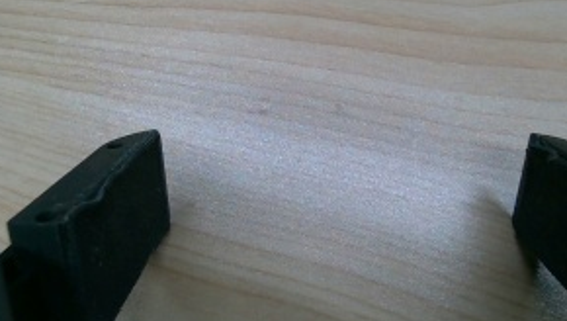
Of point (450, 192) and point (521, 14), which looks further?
point (521, 14)

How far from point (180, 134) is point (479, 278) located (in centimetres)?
8.0

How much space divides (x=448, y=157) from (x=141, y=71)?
8.7 centimetres

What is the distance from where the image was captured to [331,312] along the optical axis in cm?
9.2

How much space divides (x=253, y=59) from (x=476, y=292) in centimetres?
8.2

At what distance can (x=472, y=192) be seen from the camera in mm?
102

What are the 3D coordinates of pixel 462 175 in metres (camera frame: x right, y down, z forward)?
(0.045, 0.004, 0.104)

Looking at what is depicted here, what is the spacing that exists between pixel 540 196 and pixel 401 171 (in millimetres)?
33

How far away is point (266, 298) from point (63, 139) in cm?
6.7

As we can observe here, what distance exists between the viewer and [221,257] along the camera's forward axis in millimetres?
98

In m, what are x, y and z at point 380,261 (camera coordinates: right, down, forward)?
(0.022, 0.023, 0.096)

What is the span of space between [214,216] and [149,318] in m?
0.025

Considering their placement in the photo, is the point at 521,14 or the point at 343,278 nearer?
the point at 343,278

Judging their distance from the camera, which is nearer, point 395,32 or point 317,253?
point 317,253

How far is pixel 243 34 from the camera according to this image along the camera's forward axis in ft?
0.409

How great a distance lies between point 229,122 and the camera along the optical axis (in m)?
0.113

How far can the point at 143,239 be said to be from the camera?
0.269 feet

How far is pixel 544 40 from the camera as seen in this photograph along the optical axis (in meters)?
0.119

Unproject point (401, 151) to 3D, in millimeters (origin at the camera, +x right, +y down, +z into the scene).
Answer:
(30, -2, 107)

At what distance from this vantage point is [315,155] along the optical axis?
0.108 metres

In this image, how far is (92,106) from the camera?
11.7 centimetres
